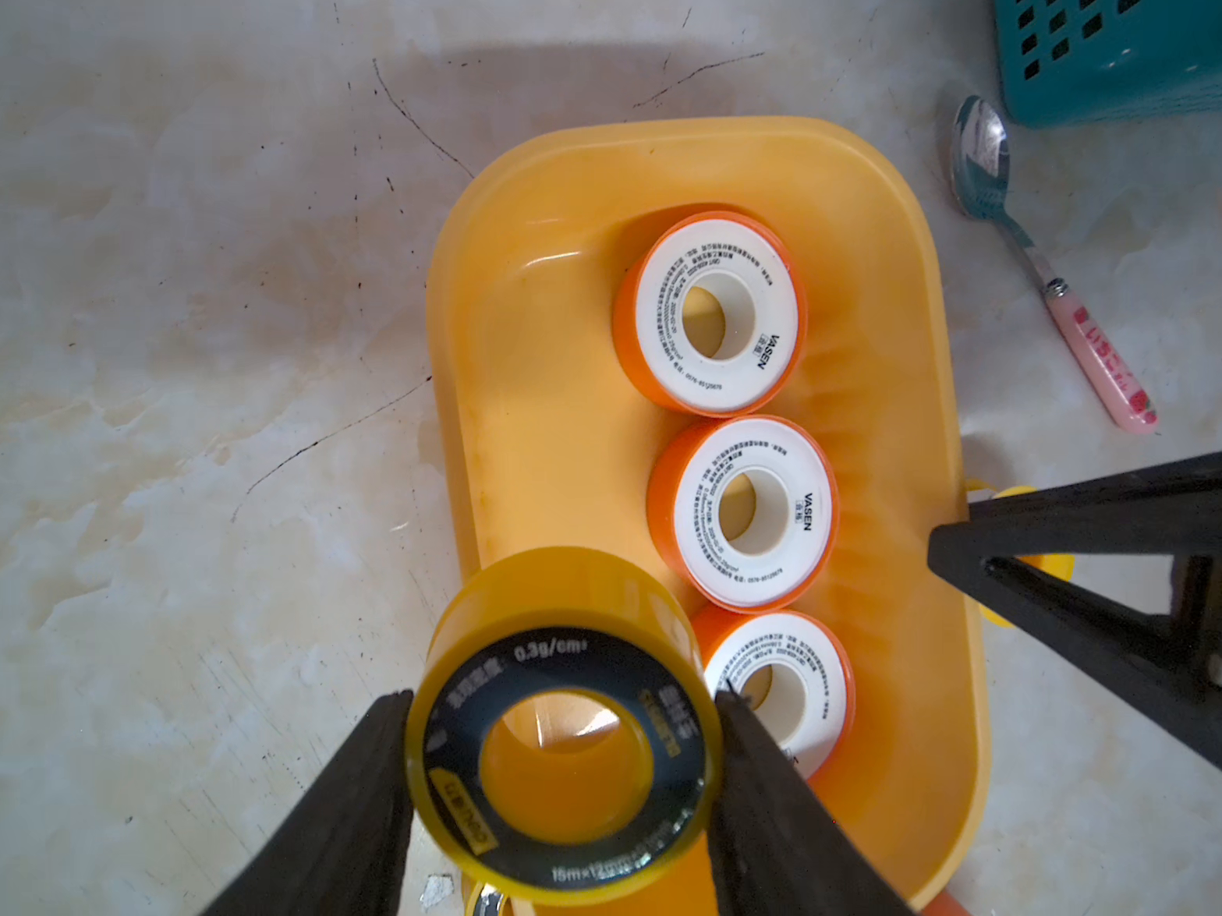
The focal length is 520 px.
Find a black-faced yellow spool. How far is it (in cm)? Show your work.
Pixel: (568, 817)
Edges: (421, 684), (719, 772)
Apparent span = √((719 − 421)² + (772 − 684)²) = 311 px
True span ≈ 4.8 cm
Distance from the camera = focal length × true span ÷ apparent span = 520 × 4.8 ÷ 311 = 8.0 cm
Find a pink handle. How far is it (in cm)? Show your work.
Pixel: (1103, 366)
Edges: (1061, 295), (1146, 433)
Apparent span = √((1146 − 1061)² + (433 − 295)²) = 162 px
True span ≈ 7.7 cm
Distance from the camera = focal length × true span ÷ apparent span = 520 × 7.7 ÷ 162 = 24.7 cm
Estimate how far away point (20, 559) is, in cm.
17.8
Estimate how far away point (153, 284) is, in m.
0.183
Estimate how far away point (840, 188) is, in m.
0.178
